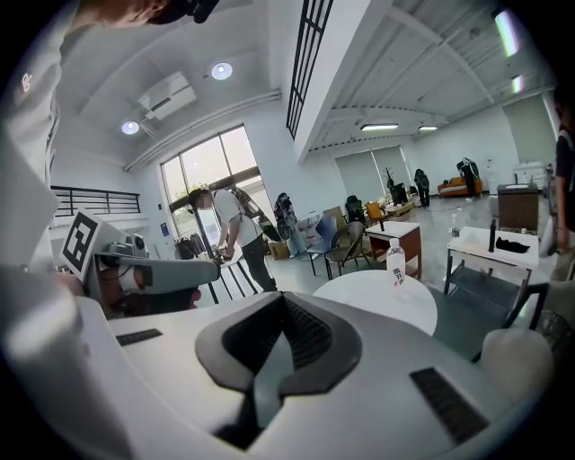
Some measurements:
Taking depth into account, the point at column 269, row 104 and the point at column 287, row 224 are 13.4 feet apart.
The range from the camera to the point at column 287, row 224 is 10.1 feet.
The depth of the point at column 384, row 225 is 5.3 feet.
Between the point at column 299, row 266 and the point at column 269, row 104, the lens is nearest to the point at column 299, row 266.
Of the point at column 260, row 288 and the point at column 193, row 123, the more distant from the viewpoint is the point at column 193, row 123.
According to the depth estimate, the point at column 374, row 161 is 13.2 feet from the camera.
